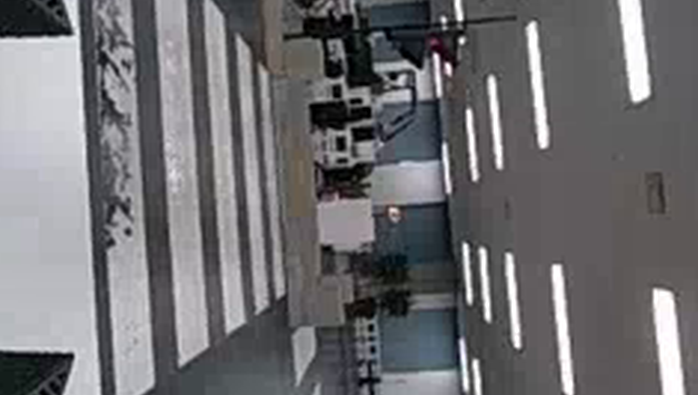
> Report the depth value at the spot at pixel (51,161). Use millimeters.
584 mm from the camera.
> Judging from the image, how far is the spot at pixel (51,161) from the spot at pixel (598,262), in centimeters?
It's about 509.6 cm.
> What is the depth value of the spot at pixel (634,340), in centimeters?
Somewhere near 452.8 cm.
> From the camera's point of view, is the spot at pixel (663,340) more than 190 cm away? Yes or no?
yes
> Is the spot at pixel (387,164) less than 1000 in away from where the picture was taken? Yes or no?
yes
